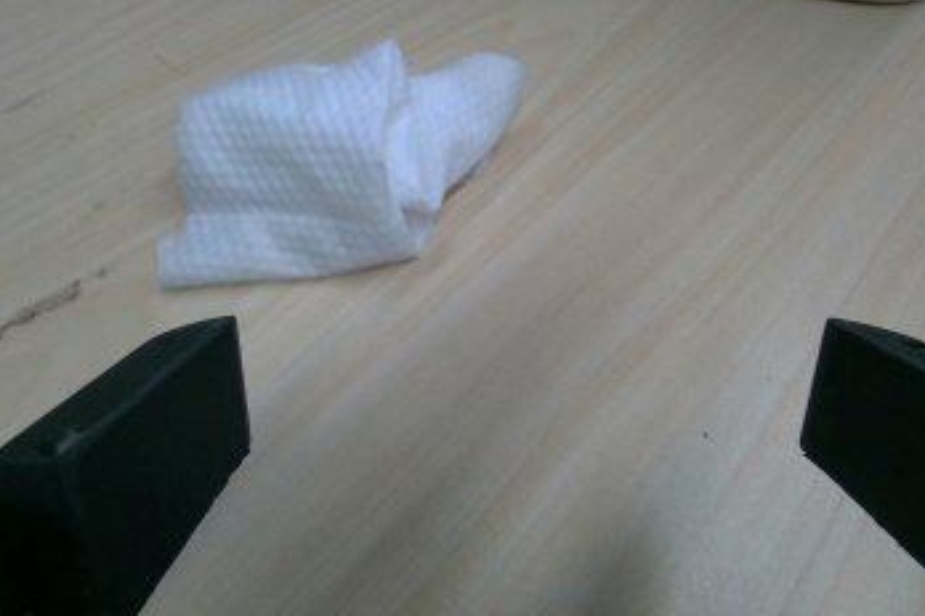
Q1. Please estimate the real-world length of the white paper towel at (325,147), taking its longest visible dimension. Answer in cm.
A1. 9

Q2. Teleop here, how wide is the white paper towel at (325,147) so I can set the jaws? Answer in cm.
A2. 6

